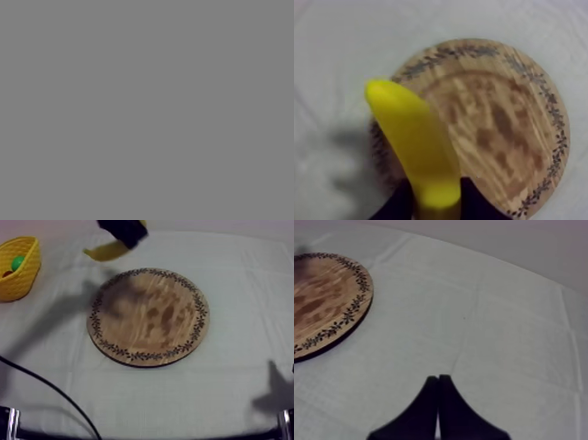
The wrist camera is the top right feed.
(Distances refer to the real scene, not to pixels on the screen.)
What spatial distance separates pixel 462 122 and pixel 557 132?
0.544 feet

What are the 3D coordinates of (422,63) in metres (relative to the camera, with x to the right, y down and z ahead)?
(-0.030, -0.074, 0.357)

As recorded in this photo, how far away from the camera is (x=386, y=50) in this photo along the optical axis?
358 millimetres

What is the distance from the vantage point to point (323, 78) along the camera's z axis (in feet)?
1.180

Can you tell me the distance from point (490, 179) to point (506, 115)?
10.7 cm

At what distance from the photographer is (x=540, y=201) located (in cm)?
35.0

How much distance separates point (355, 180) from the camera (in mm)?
360

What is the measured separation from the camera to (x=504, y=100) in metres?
0.352

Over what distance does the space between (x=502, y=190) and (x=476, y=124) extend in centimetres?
12.0

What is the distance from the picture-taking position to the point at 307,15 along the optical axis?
14.08 inches

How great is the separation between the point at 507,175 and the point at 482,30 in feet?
0.793

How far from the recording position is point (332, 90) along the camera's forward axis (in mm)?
359

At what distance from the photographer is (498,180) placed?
0.352m

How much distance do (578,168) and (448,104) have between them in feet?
0.878

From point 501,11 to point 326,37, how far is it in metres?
0.314

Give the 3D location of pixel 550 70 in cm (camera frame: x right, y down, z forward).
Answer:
(18.8, -6.8, 35.1)

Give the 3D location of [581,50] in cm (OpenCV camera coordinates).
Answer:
(25.8, -10.8, 34.7)

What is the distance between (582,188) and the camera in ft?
1.145
